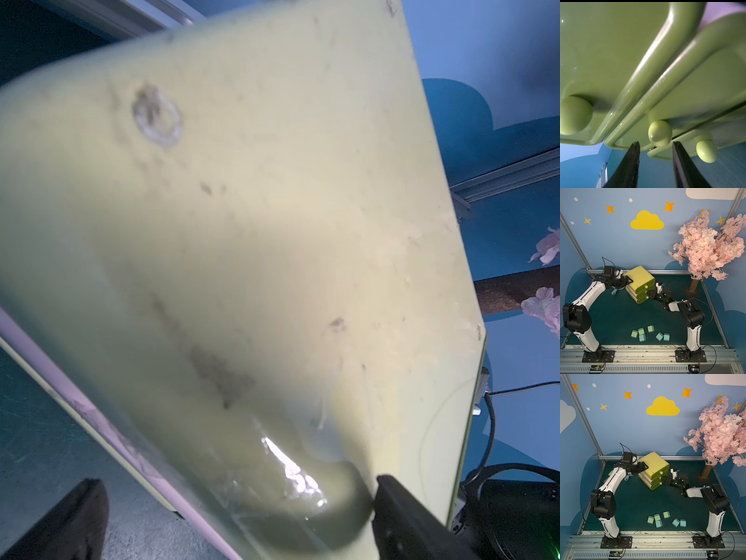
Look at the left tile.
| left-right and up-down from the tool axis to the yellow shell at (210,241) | Left: 1 cm, then up: 7 cm |
